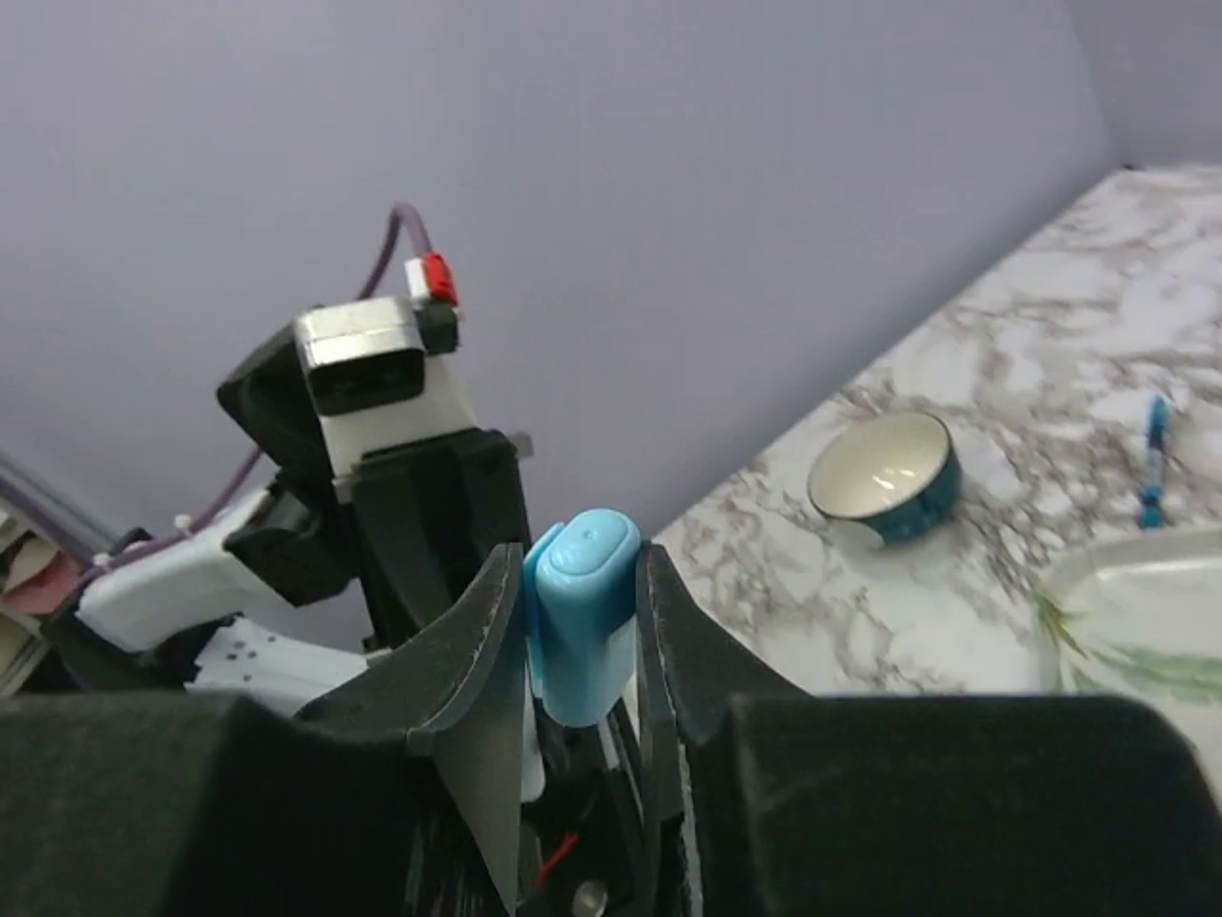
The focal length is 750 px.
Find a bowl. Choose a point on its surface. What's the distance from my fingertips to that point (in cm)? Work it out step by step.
Where the fingertips would meet: pixel (585, 562), depth ≈ 14.9 cm
Bowl: pixel (884, 482), depth ≈ 60.5 cm
Forward = object depth − fingertip depth = 60.5 − 14.9 = 45.6 cm
Right of the fingertips ≈ 22.3 cm
Down from the fingertips ≈ -0.4 cm
Distance = √(forward² + right² + down²) = √(45.6² + 22.3² + (-0.4)²) = 50.8 cm
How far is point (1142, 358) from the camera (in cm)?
56.9
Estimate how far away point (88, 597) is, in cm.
48.3
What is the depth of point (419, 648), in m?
0.092
